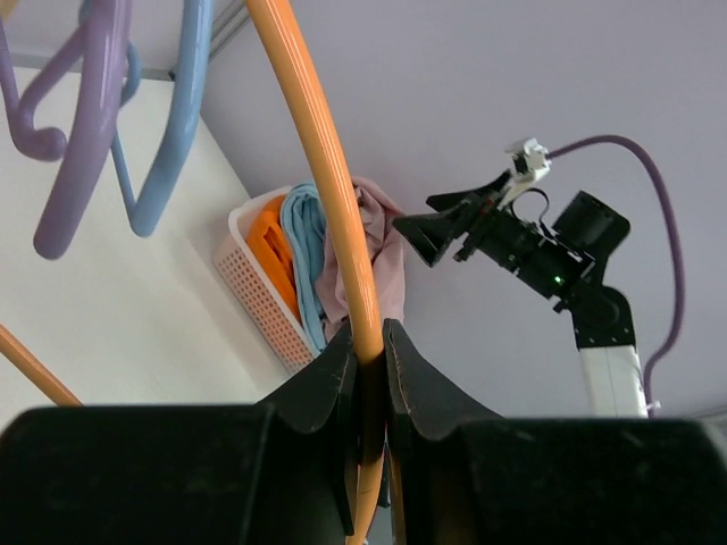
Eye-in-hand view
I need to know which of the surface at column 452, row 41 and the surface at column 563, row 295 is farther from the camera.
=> the surface at column 452, row 41
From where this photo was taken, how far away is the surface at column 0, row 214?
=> approx. 489 mm
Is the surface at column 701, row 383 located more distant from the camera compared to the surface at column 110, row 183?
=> yes
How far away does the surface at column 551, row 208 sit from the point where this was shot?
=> approx. 731 mm
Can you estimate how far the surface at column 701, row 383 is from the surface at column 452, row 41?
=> approx. 708 mm
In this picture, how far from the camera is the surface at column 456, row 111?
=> approx. 735 mm
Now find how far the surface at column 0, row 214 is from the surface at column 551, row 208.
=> approx. 753 mm
